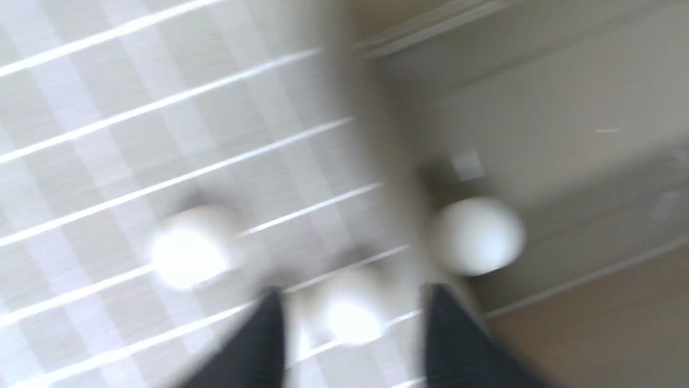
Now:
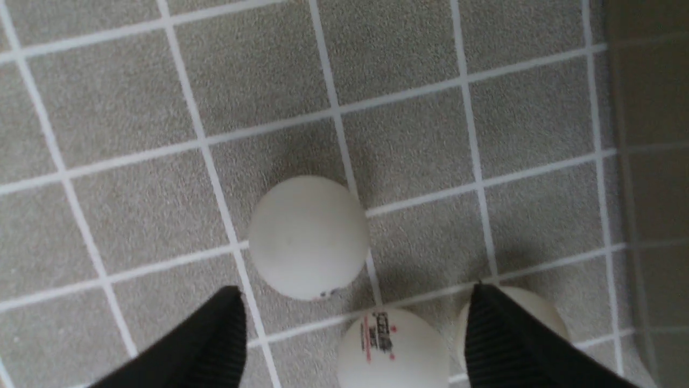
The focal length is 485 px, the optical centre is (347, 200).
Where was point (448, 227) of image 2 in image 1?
[295, 240]
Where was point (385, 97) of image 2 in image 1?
[233, 156]
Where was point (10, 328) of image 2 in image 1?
out of view
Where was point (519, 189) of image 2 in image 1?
[341, 206]
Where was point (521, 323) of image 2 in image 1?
on the gripper
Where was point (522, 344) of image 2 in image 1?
on the gripper
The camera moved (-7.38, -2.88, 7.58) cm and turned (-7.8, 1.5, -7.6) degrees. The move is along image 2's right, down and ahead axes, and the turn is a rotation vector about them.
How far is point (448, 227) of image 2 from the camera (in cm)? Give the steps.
Match in image 1: (295, 240)
Lens distortion: small
Without the rotation = (295, 240) rotated by (7.8, -1.5, 7.6) degrees = (282, 166)
Disparity in x = 282 - 448 = -166 px
Pixels from centre = 282 - 347 = -65 px
Depth = (focal length × move right - pixels from centre × move ahead) / disparity = (485 × (-7.38) - (-65) × 7.58) / (-166) = (-3579.3 - (-492.7)) / (-166) = -3086.6 / (-166) = 18.6 cm
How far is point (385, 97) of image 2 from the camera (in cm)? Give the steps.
Match in image 1: (233, 156)
Lens distortion: small
Without the rotation = (233, 156) rotated by (7.8, -1.5, 7.6) degrees = (228, 72)
Disparity in x = 228 - 385 = -157 px
Pixels from centre = 228 - 347 = -119 px
Depth = (focal length × move right - pixels from centre × move ahead) / disparity = (485 × (-7.38) - (-119) × 7.58) / (-157) = (-3579.3 - (-902.02)) / (-157) = -2677.28 / (-157) = 17.1 cm
